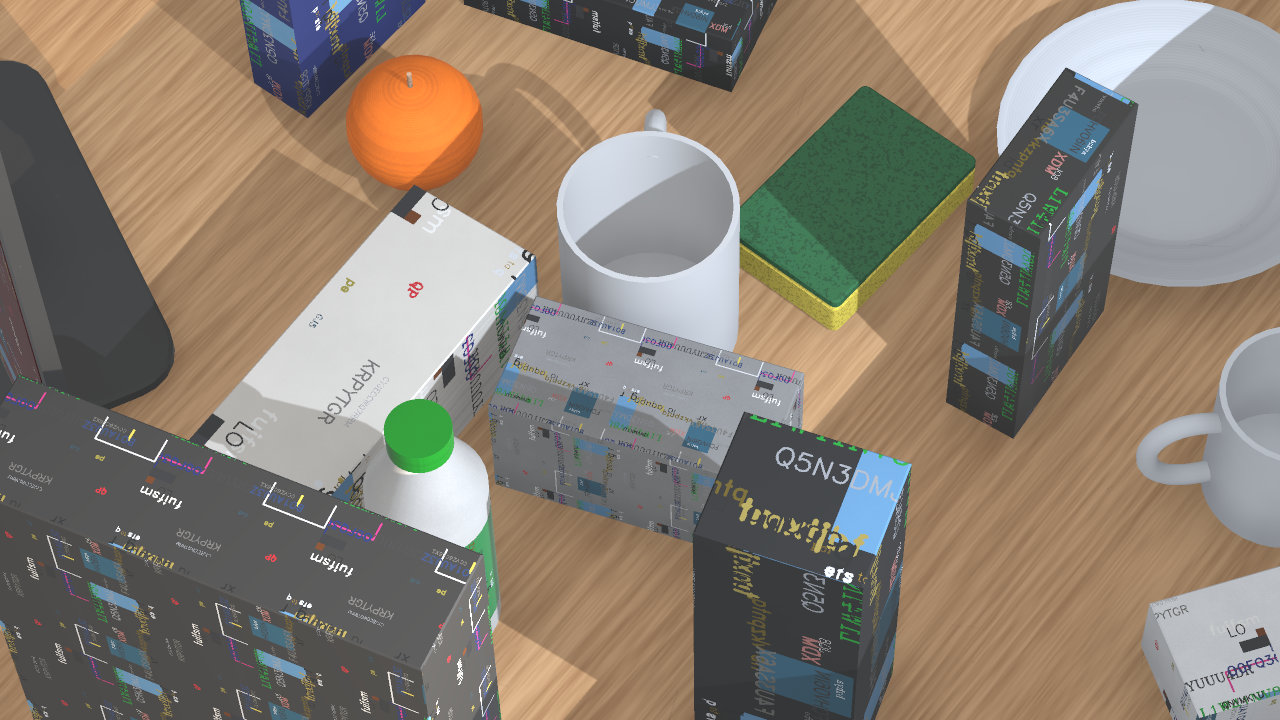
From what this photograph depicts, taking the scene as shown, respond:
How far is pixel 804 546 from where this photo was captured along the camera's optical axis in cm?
153.6

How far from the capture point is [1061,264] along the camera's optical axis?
1.698 meters

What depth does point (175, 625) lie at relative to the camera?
1464 millimetres

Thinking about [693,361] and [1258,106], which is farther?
[1258,106]

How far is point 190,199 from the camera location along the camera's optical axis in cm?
187.1

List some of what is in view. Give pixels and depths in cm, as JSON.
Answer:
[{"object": "mug", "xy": [1228, 453], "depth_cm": 171.6}]

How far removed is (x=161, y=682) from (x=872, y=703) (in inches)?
13.53

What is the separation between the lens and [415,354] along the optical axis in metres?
1.733

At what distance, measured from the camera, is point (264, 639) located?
1437 mm

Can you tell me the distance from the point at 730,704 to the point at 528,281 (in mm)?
240

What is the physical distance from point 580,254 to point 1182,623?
1.069ft

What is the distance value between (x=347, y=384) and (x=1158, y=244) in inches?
16.42

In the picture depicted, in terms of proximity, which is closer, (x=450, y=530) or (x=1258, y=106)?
(x=450, y=530)

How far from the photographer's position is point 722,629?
1604 millimetres

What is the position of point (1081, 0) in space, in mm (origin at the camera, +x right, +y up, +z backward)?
(231, 188, -1928)

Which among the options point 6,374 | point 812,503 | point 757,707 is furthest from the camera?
point 6,374

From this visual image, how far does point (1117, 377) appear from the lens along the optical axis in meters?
1.806

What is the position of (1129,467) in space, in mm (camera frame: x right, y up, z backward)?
(236, -52, -1779)
